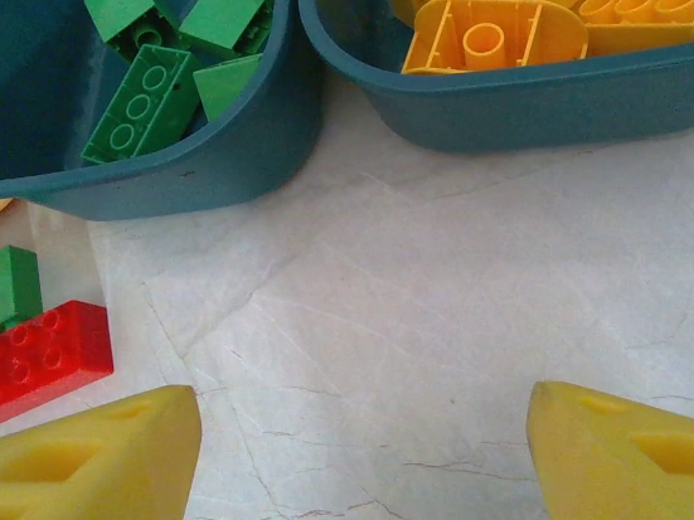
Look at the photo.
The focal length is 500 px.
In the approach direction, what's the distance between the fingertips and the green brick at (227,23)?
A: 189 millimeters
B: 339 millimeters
A
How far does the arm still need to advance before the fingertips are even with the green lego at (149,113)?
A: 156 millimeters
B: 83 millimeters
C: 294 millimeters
A
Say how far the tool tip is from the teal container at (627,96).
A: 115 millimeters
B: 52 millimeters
A
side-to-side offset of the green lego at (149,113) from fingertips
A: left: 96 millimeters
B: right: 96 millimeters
A
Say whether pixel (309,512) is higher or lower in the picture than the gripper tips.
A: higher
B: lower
B
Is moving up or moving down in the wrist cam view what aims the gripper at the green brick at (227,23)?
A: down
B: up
B
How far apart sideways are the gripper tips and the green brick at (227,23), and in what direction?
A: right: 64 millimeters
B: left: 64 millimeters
B
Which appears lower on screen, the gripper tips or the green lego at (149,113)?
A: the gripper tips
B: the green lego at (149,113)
A
